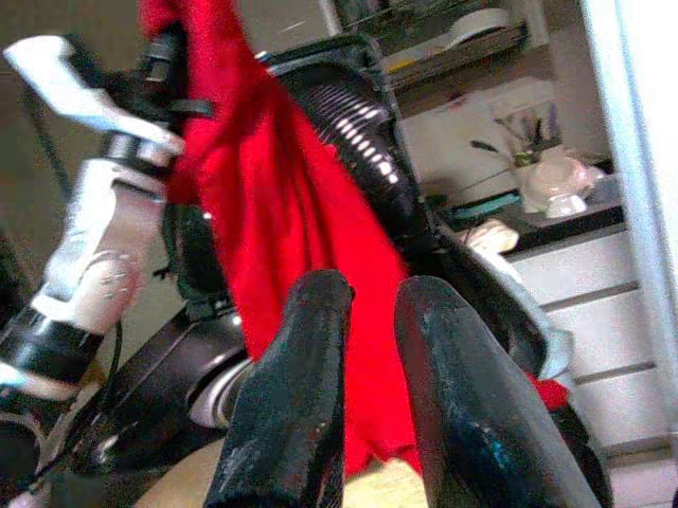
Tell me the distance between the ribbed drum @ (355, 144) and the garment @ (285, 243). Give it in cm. 37.8 cm
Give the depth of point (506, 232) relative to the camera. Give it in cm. 110.5 cm
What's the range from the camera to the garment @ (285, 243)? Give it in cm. 37.6 cm
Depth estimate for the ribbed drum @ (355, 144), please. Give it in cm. 70.7 cm
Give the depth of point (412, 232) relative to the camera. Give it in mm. 692 mm
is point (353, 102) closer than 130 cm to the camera yes
